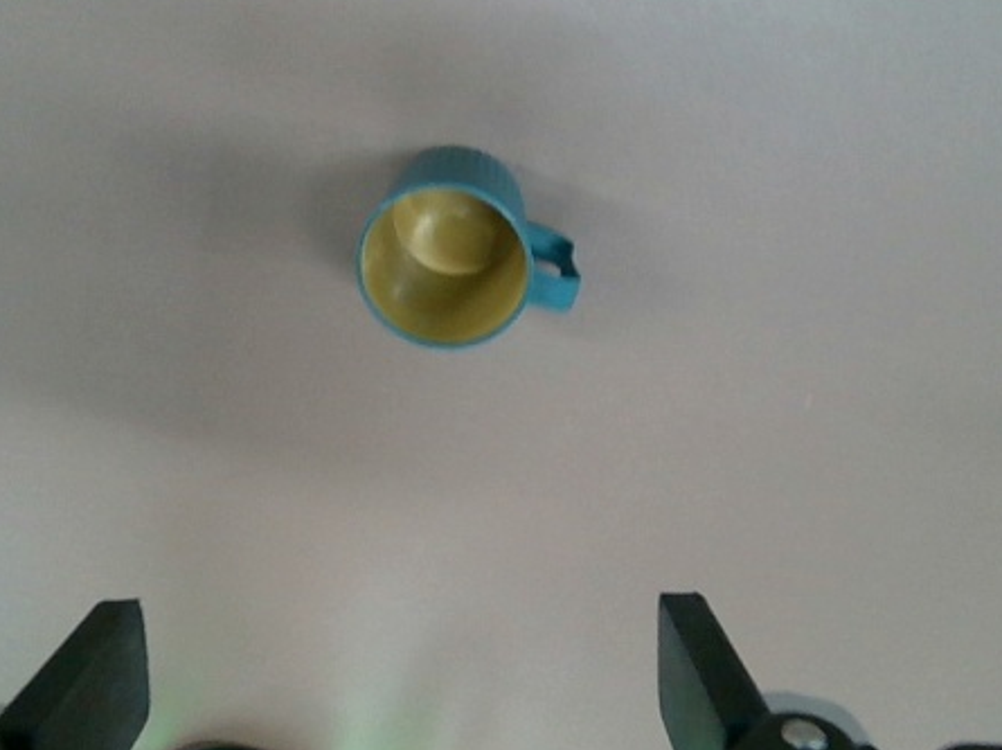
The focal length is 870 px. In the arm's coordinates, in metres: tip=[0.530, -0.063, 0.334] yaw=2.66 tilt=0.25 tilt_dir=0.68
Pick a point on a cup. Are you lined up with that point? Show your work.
Cup: at (451, 262)
Spot straight below the gripper: (495, 193)
Offset right in the image ~ -0.024 m
Offset up in the image ~ -0.038 m
Image right, in the arm's axes = (cos(yaw), sin(yaw)) = (cos(2.66), sin(2.66)) = (-0.886, 0.463)
Image up, in the arm's axes = (-sin(yaw), cos(yaw)) = (-0.463, -0.886)
Move = offset right * image right + offset up * image up = -0.024 * (-0.886, 0.463) + (-0.038) * (-0.463, -0.886) = (0.039, 0.023) m
Goal = tip + move = (0.530, -0.063) + (0.039, 0.023) = (0.569, -0.040) m
Distance to move = sqrt(0.039**2 + 0.023**2) = 0.045 m
Lined up (within 0.02 m)? 0.045 >= 0.02, so no
